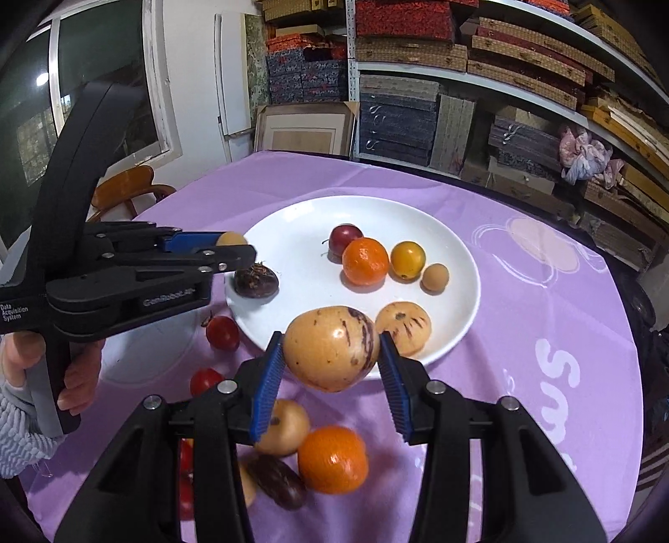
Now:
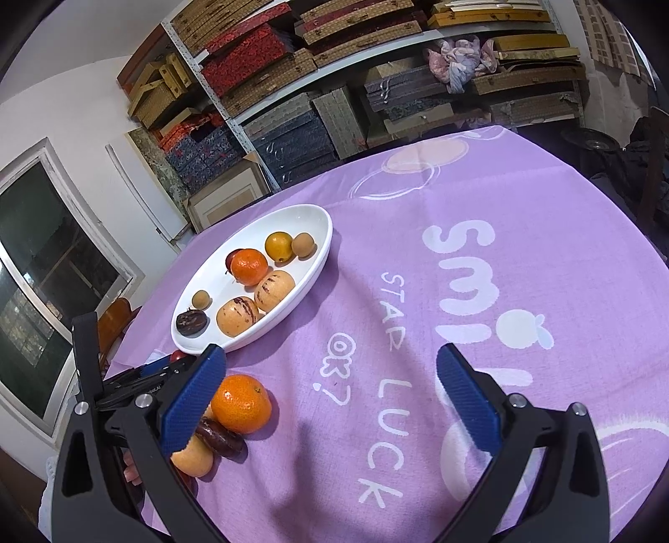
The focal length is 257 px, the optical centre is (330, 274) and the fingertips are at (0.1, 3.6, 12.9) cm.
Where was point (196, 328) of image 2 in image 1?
[261, 296]
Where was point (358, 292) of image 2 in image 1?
[483, 378]
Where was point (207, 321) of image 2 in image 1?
[275, 291]
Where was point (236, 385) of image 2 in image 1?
[356, 455]
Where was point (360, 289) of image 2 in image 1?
[487, 378]
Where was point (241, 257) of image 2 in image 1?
[366, 249]
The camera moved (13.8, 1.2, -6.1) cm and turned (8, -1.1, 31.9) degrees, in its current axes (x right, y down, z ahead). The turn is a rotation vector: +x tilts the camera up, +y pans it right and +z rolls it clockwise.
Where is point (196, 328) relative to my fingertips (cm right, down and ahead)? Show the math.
In image 1: (261, 296)
Lens distortion: too large to triangulate
Depth ≈ 28.8 cm
Right of the camera ≈ -16.9 cm
Down from the camera ≈ 6.8 cm
From the fingertips = (right, down, depth) − fingertips = (-16.9, 6.8, 28.8) − (0.1, 3.6, 12.9) = (-17.0, 3.2, 15.9) cm
Between the fingers? no
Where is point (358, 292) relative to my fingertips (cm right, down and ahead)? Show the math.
In image 1: (483, 378)
Lens distortion: too large to triangulate
Depth ≈ 22.9 cm
Right of the camera = (x − centre x) × depth / focal length = (358 − 330) × 22.9 / 257 = 2.5 cm
Down from the camera = (y − centre y) × depth / focal length = (292 − 274) × 22.9 / 257 = 1.6 cm
From the fingertips = (right, down, depth) − fingertips = (2.5, 1.6, 22.9) − (0.1, 3.6, 12.9) = (2.4, -2.0, 10.0) cm
Between the fingers? no
